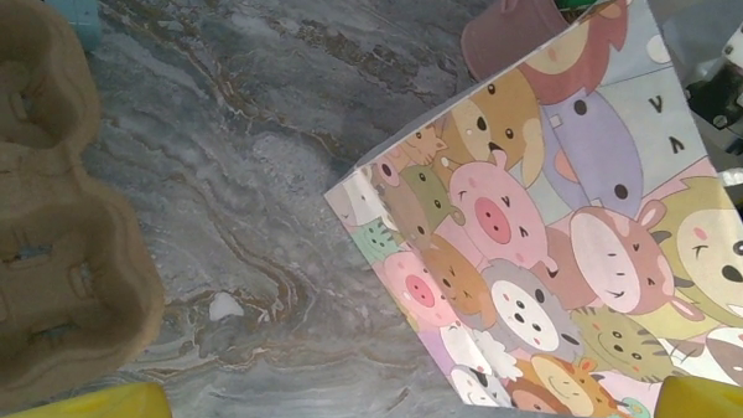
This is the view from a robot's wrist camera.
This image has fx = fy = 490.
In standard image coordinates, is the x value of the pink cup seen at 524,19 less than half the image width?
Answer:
no
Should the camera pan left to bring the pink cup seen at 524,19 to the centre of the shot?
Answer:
no
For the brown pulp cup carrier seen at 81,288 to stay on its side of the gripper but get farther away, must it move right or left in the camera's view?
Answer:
left
